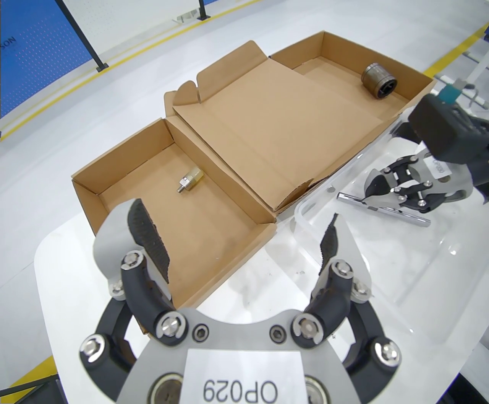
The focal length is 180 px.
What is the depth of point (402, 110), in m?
0.30
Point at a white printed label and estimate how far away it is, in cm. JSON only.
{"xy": [280, 380], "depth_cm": 4.9}
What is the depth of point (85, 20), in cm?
165.5
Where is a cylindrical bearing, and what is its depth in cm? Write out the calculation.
Location: (377, 80)
Endpoints: (369, 91), (387, 71)
Size in pixels = sqrt((387 - 369)**2 + (91 - 71)**2) = 27 px
Actual size ~ 5.6 cm
Depth = focal length * actual size / size in pixels = 180 * 5.6 / 27 = 37.3 cm
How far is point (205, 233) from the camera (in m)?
0.33
